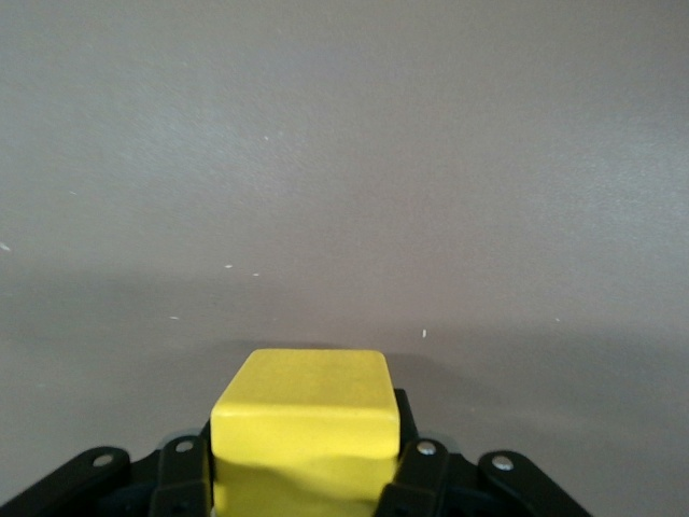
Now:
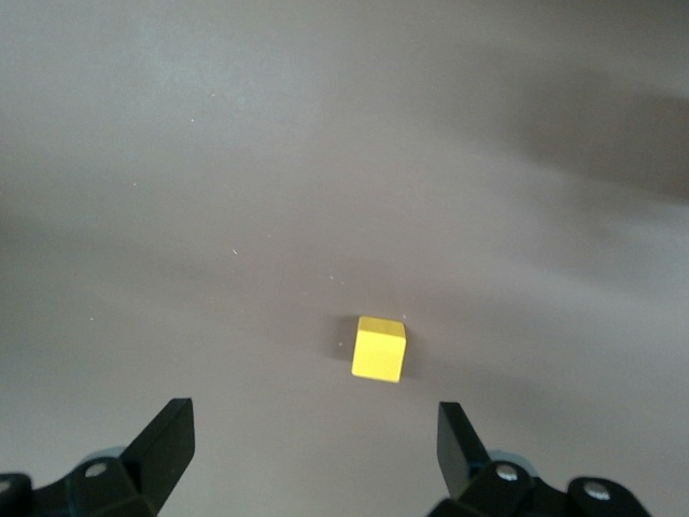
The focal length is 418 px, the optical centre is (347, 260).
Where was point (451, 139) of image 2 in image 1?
out of view
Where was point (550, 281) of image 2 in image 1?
out of view
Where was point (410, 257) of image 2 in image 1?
[412, 180]
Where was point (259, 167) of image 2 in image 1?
[26, 38]
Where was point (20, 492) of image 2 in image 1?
on the gripper
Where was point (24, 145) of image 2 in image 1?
out of view
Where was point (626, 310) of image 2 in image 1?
out of view
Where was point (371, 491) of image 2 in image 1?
out of view
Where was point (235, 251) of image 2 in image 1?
[5, 245]
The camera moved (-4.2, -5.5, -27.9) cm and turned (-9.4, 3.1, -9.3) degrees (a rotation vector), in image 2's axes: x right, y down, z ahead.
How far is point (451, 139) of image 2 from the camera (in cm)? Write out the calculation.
Match in image 1: out of view, so can't triangulate
Estimated depth ≈ 42.1 cm
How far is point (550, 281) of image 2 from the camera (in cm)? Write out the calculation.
Match in image 1: out of view, so can't triangulate
Estimated depth ≈ 44.3 cm
